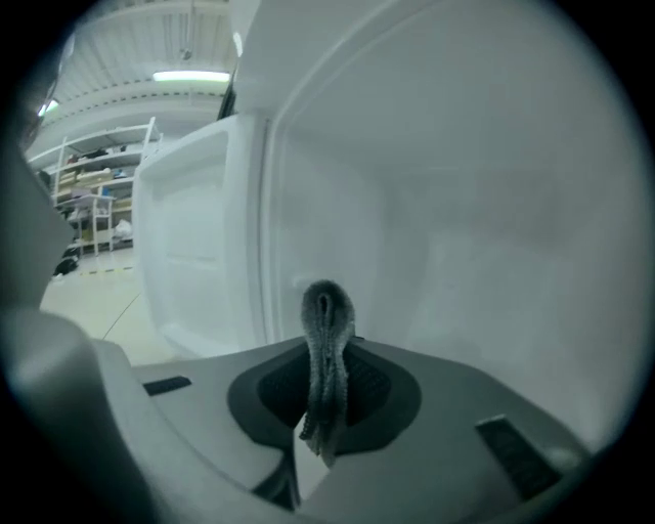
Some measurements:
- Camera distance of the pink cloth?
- Not in the image.
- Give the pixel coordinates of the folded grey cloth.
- x=329, y=348
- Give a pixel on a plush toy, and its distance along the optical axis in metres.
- No plush toy visible.
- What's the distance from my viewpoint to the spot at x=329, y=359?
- 0.083 metres.
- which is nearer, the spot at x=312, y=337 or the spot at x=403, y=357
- The spot at x=403, y=357.
